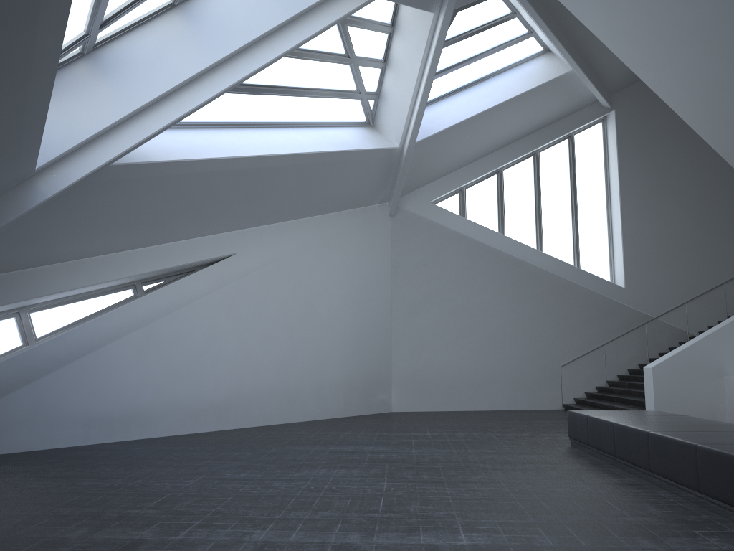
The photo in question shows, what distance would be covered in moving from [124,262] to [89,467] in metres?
4.43

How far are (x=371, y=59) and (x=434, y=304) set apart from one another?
7121 millimetres

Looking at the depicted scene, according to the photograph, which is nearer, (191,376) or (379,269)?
(191,376)

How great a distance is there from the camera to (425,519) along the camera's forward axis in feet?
17.6

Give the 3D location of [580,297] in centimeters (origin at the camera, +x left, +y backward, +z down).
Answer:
(-659, -1958, 67)

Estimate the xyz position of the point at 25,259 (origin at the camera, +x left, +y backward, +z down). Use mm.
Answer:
(5375, -10004, -254)

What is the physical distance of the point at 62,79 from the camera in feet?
29.7

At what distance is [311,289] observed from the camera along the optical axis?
15329 mm

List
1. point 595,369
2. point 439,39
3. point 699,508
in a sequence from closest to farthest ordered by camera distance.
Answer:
point 699,508, point 439,39, point 595,369

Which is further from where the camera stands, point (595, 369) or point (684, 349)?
point (595, 369)

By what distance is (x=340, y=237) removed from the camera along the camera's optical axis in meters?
16.5

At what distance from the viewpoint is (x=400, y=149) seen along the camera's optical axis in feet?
55.3

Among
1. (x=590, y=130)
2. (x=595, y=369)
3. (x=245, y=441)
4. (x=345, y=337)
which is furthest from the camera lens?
(x=590, y=130)

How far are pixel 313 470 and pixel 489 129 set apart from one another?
1322 cm

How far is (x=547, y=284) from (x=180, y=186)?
12.0 m

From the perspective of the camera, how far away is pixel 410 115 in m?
16.0

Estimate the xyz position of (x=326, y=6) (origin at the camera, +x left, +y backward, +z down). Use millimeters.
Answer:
(699, -10979, -4636)

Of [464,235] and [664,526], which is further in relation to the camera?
[464,235]

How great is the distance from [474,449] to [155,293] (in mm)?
6376

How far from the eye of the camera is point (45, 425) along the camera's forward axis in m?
9.81

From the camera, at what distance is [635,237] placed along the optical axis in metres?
20.3

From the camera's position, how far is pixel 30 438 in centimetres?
960

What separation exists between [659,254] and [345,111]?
37.7 feet
